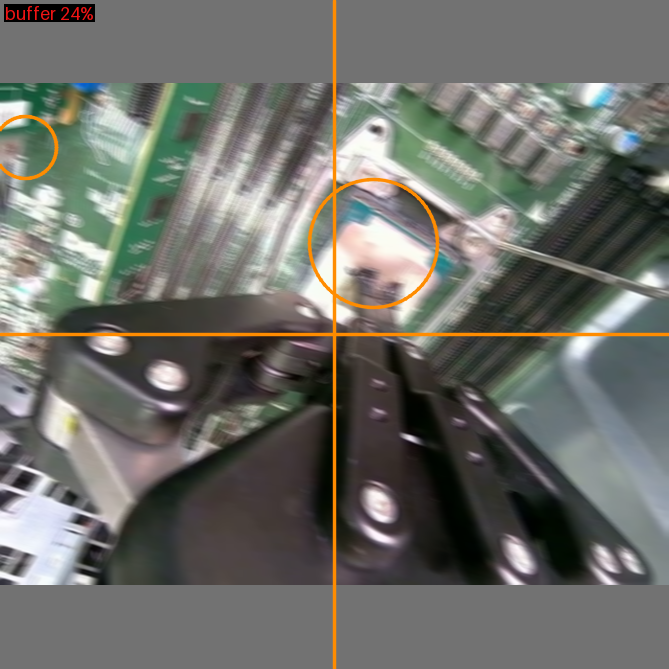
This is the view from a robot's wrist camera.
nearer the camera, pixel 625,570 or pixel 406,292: Pixel 625,570.
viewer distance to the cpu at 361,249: 6 in.
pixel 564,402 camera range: 7 in.
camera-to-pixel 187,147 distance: 5 in.
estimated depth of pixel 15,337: 8 in.
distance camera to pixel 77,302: 7 in.
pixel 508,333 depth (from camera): 7 in.
